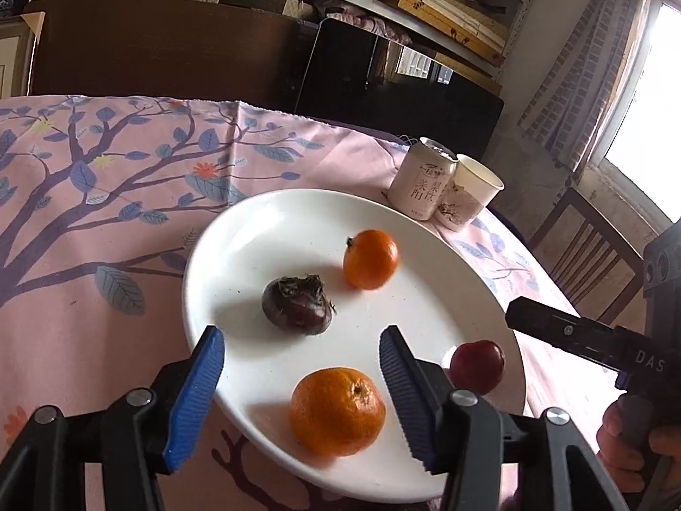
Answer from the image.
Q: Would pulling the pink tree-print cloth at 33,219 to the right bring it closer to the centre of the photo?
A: yes
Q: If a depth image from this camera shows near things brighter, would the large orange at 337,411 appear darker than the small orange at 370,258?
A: no
